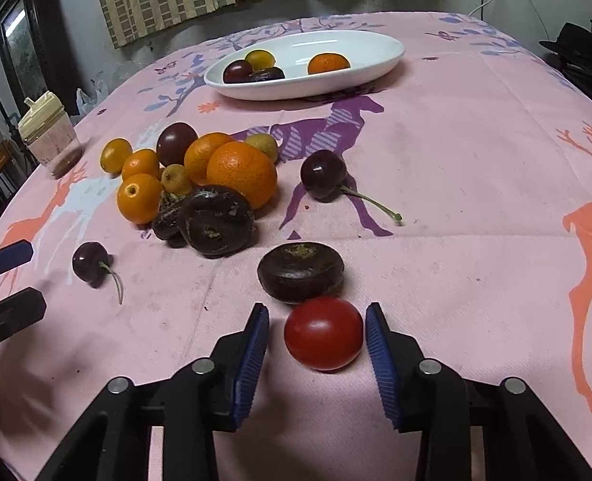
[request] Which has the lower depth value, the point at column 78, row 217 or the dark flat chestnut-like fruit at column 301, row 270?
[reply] dark flat chestnut-like fruit at column 301, row 270
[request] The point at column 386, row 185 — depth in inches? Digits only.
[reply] 7.0
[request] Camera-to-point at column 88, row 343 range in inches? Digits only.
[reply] 5.6
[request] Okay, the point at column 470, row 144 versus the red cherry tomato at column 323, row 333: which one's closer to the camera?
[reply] red cherry tomato at column 323, row 333
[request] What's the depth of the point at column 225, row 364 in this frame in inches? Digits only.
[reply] 3.2
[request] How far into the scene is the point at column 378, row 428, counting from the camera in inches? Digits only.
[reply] 3.6
